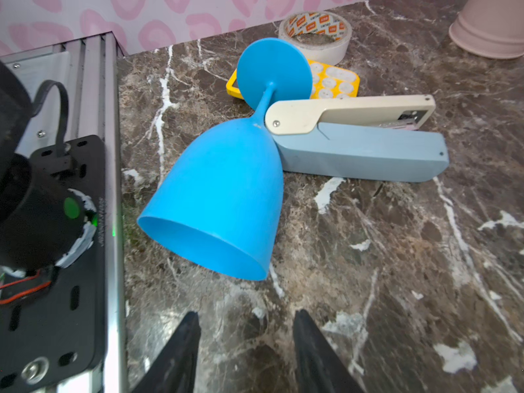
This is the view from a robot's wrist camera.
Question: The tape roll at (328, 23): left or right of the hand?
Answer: right

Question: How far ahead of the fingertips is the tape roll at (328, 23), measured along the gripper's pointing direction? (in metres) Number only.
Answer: 0.309

